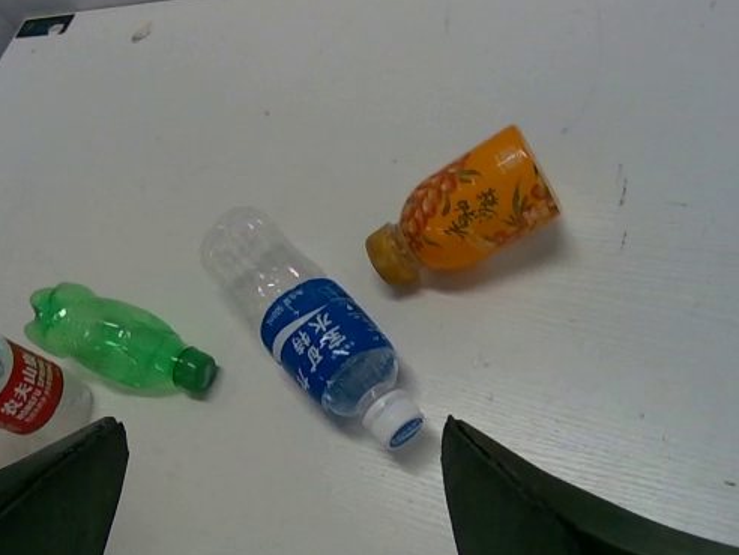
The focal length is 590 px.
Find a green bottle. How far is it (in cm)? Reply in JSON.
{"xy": [113, 337], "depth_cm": 44.3}
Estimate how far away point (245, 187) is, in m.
0.519
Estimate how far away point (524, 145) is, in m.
0.336
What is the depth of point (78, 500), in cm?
11.8
